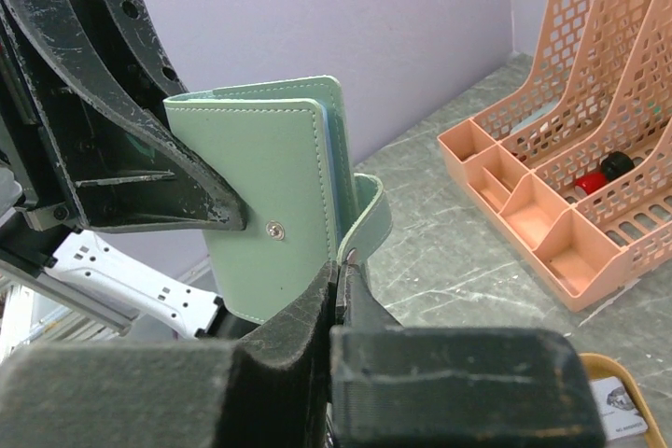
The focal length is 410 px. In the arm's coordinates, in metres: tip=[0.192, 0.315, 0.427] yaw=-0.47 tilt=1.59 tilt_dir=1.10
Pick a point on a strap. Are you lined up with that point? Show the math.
Strap: at (371, 228)
Going straight down, the gripper lands: below the picture
Offset right in the picture: about 0.012 m
Offset up in the picture: about 0.018 m
Picture right, in the arm's axes = (cos(yaw), sin(yaw)) = (cos(-0.47), sin(-0.47)) = (0.892, -0.453)
Picture up, in the arm's axes = (-sin(yaw), cos(yaw)) = (0.453, 0.892)
Move = offset right * picture right + offset up * picture up = 0.012 * (0.892, -0.453) + 0.018 * (0.453, 0.892) = (0.019, 0.011) m
New position = tip + move = (0.192, 0.315) + (0.019, 0.011) = (0.211, 0.326) m
Distance to move = sqrt(0.019^2 + 0.011^2) = 0.022 m
Lined up (within 0.02 m)? 0.022 >= 0.02, so no
